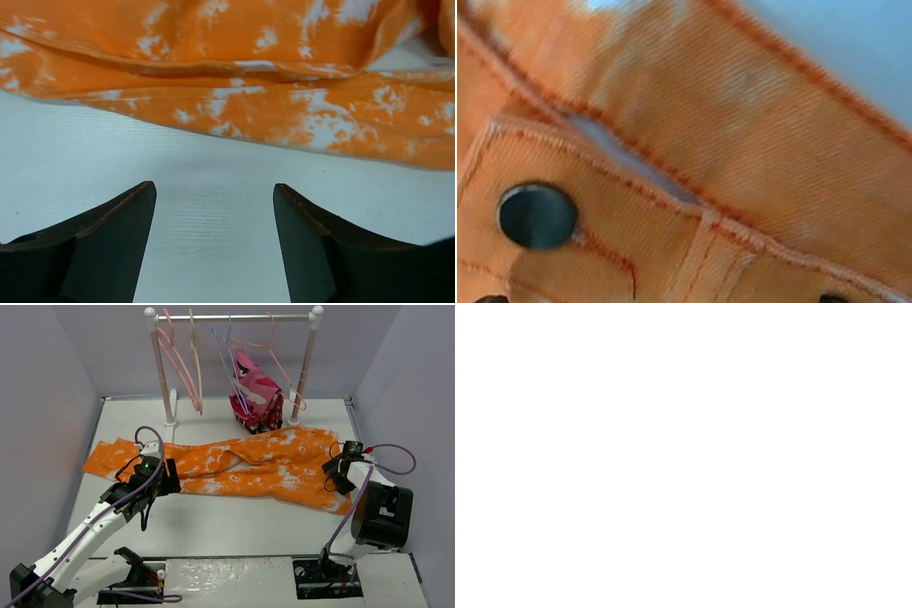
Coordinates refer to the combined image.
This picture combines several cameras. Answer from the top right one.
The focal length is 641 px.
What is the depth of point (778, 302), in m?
0.144
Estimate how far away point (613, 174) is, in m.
0.137
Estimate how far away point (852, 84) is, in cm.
13.2
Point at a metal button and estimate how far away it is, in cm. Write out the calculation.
Pixel: (540, 214)
Edges: (497, 216), (577, 216)
Size in the image = 577 - 497 = 80 px
Actual size: about 1.8 cm
Distance from the camera = focal length * actual size / size in the image = 641 * 1.8 / 80 = 14.4 cm
